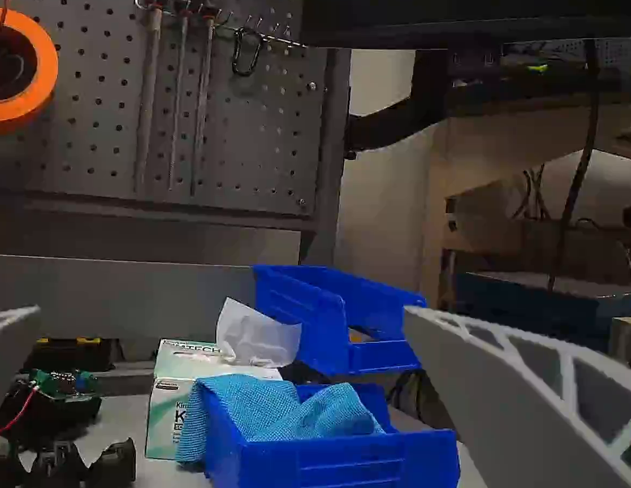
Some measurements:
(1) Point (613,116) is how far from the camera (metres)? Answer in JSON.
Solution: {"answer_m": 0.679}
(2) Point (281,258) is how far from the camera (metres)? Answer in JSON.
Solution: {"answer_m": 0.740}
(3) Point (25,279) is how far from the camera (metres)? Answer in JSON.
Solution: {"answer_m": 0.477}
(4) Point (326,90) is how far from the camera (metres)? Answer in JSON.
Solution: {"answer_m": 0.687}
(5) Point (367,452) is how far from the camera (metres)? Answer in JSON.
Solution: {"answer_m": 0.394}
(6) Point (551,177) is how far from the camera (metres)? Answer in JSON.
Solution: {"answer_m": 1.144}
